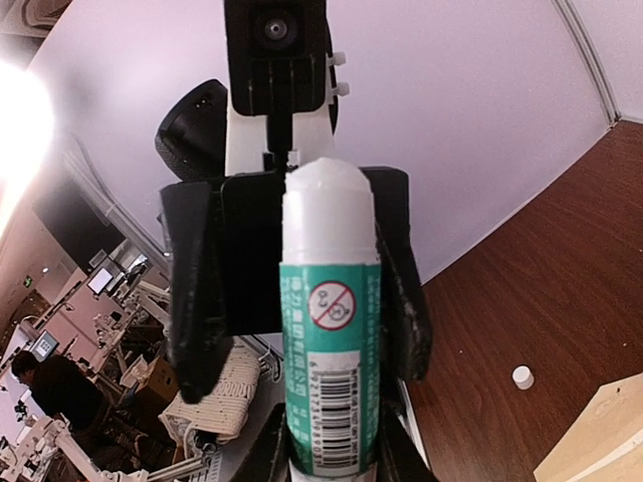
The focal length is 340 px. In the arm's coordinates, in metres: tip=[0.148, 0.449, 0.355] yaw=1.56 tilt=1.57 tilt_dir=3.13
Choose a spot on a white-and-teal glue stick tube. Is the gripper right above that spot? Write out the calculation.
White-and-teal glue stick tube: pixel (332, 275)
Where the gripper would land: (331, 421)
Gap right in the image ≈ 0.032 m
Gap up in the image ≈ -0.003 m
Image right, in the arm's axes = (cos(yaw), sin(yaw)) = (cos(1.56), sin(1.56)) = (0.011, 1.000)
Image up, in the arm's axes = (-sin(yaw), cos(yaw)) = (-1.000, 0.011)
Move = gap right * image right + gap up * image up = 0.032 * (0.011, 1.000) + (-0.003) * (-1.000, 0.011) = (0.003, 0.032) m
Target = tip + move = (0.148, 0.449) + (0.003, 0.032) = (0.151, 0.481) m
Distance to move = sqrt(0.003^2 + 0.032^2) = 0.032 m
Lined up (within 0.02 m)? 0.032 >= 0.02, so no
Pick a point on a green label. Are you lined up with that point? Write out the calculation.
Green label: pixel (329, 301)
Where the gripper would land: (331, 421)
Gap right in the image ≈ 0.029 m
Gap up in the image ≈ -0.005 m, after correcting for the viewing angle (in raw pixels, the point is above the landing spot)
Image right, in the arm's axes = (cos(yaw), sin(yaw)) = (cos(1.56), sin(1.56)) = (0.011, 1.000)
Image up, in the arm's axes = (-sin(yaw), cos(yaw)) = (-1.000, 0.011)
Move = gap right * image right + gap up * image up = 0.029 * (0.011, 1.000) + (-0.005) * (-1.000, 0.011) = (0.005, 0.029) m
Target = tip + move = (0.148, 0.449) + (0.005, 0.029) = (0.153, 0.478) m
Distance to move = sqrt(0.005^2 + 0.029^2) = 0.029 m
Lined up (within 0.02 m)? 0.029 >= 0.02, so no
